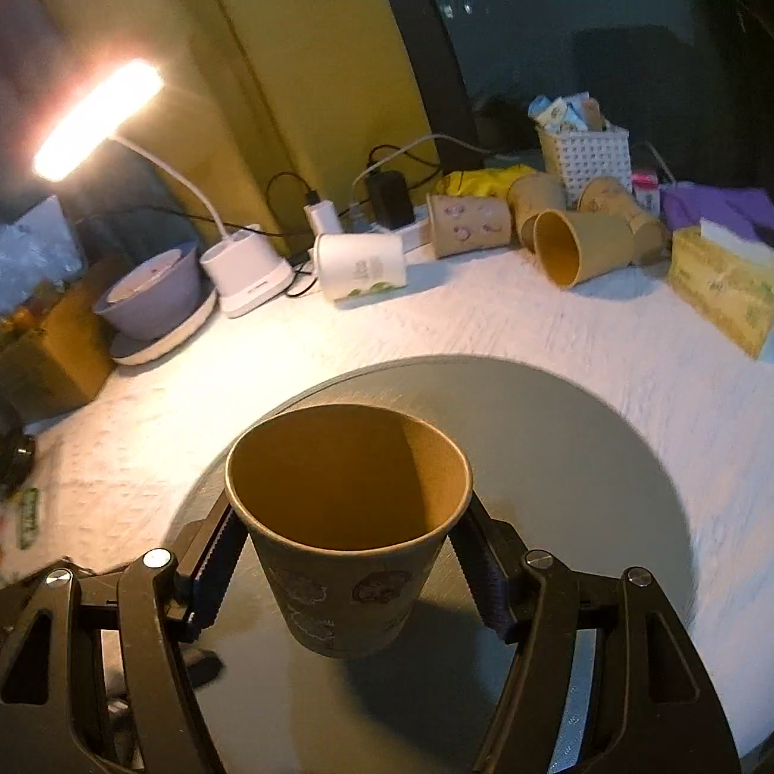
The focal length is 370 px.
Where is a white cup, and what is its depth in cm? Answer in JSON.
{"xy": [353, 264], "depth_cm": 33.0}
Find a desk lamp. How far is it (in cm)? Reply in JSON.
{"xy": [244, 267], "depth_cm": 43.9}
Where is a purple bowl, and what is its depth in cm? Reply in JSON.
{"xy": [155, 310], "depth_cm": 39.7}
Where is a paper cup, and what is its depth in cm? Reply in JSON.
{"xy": [578, 246], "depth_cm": 22.6}
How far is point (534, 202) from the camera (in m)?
0.292
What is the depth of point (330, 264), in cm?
33.1
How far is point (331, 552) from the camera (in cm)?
7.4
